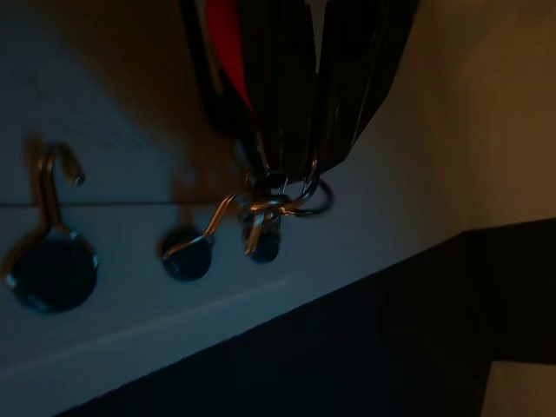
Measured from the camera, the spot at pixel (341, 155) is 0.090 m away.
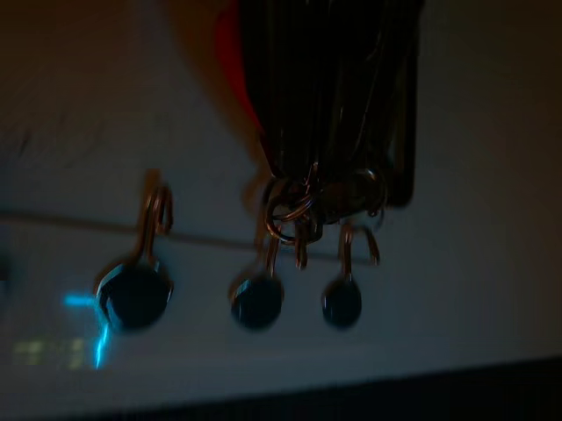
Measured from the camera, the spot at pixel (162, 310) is 0.108 m away.
